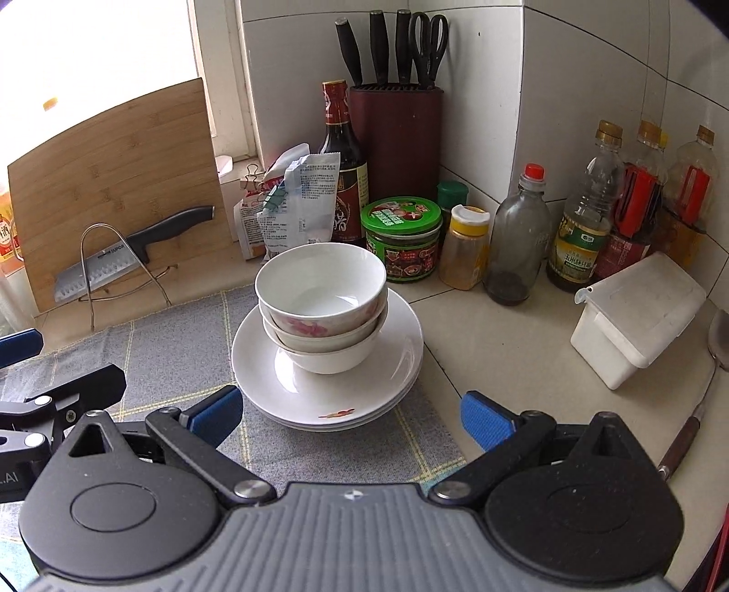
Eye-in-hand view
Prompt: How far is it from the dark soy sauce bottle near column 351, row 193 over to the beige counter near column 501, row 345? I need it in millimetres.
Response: Looks like 265 mm.

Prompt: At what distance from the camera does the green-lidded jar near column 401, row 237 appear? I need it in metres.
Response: 0.381 m, roughly.

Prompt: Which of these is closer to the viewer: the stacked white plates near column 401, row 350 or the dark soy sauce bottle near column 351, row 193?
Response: Should be the stacked white plates.

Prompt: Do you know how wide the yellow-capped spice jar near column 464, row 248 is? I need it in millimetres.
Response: 56 mm, roughly.

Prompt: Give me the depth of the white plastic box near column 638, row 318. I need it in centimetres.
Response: Looks like 25.1 cm.

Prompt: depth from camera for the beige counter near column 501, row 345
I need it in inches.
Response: Depth: 13.4 in.

